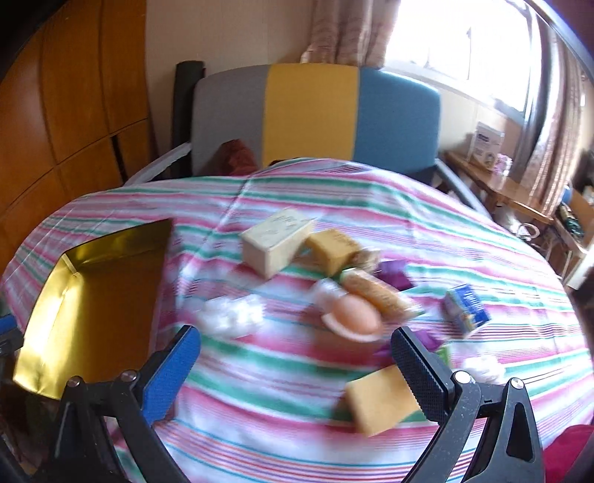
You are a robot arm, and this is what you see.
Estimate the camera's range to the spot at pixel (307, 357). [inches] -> 8.9 in
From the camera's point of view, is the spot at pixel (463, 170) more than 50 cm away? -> yes
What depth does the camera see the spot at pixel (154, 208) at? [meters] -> 0.436 m
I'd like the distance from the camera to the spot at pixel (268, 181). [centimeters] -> 47.4 cm
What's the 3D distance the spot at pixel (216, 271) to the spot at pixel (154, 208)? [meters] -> 0.279 m
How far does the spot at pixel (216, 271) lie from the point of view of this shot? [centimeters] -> 30.4 cm
